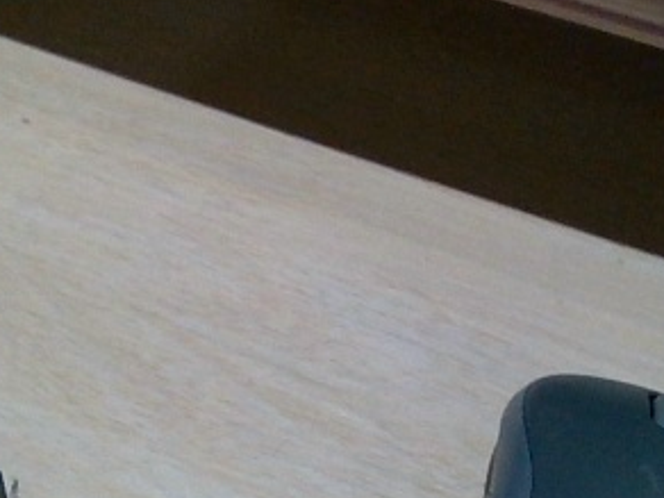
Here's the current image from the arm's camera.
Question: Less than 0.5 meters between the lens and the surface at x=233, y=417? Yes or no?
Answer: Yes

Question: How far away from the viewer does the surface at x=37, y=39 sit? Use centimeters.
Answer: 29.6 centimeters

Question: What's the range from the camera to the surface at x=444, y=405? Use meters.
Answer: 0.208 meters

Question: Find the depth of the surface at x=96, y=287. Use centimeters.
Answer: 22.2 centimeters

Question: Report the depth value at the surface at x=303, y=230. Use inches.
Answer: 9.6 inches

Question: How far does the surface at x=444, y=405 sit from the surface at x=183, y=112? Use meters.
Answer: 0.126 meters

